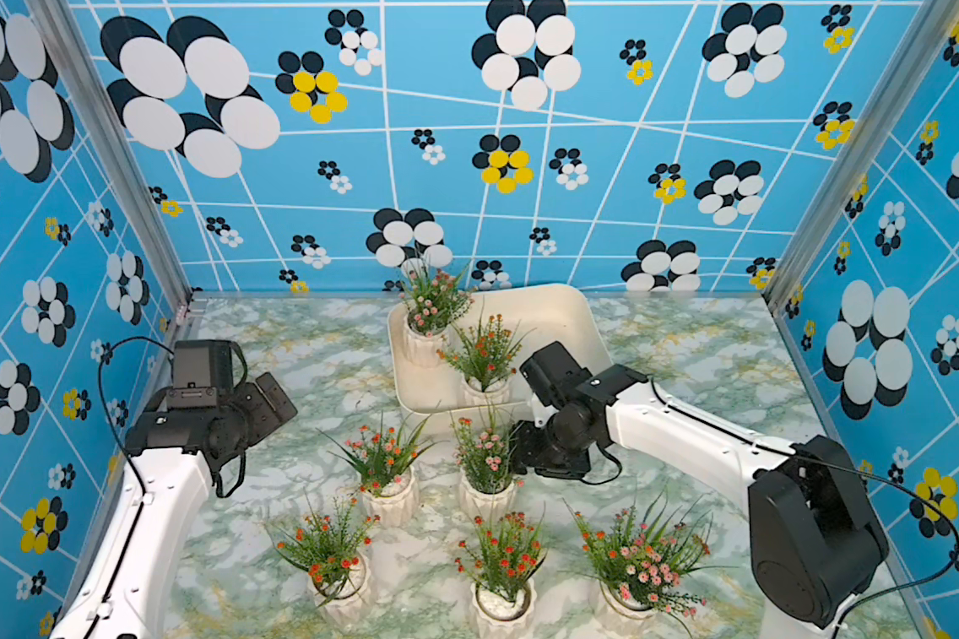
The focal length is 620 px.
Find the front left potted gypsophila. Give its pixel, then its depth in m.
(334, 549), 0.787 m
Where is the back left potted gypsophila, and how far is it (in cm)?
(433, 300), 102.1 cm
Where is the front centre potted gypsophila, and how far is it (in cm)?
(500, 561), 73.7 cm
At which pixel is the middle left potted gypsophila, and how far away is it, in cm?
(384, 458), 85.1 cm
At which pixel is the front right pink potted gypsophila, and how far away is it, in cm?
(646, 565), 73.5 cm
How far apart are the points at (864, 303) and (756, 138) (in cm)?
31.9
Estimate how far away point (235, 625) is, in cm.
84.4
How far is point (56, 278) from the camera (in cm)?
88.4
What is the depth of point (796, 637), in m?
0.55
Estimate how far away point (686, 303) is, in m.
1.22
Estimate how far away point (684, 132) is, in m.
1.00
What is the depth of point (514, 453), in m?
0.83
